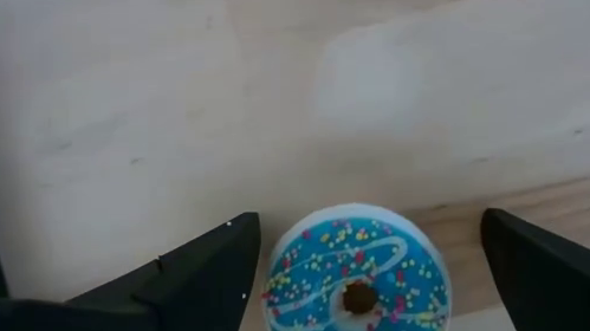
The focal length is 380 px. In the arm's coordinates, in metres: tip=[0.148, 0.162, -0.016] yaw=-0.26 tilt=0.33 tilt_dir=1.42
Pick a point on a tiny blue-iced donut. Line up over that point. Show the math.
Tiny blue-iced donut: pixel (355, 296)
Going straight down, the gripper lands at: (375, 232)
Gap right in the picture: about -0.006 m
Gap up in the picture: about -0.010 m
Picture right, in the arm's axes = (cos(yaw), sin(yaw)) = (cos(-0.26), sin(-0.26)) = (0.966, -0.257)
Picture up, in the arm's axes = (-sin(yaw), cos(yaw)) = (0.257, 0.966)
Move = gap right * picture right + gap up * picture up = -0.006 * (0.966, -0.257) + (-0.010) * (0.257, 0.966) = (-0.008, -0.008) m
Goal = tip + move = (0.148, 0.162) + (-0.008, -0.008) = (0.140, 0.154) m
Length of the move = sqrt((-0.008)^2 + (-0.008)^2) = 0.011 m
Already lined up (within 0.02 m)? 0.011 < 0.02, so yes
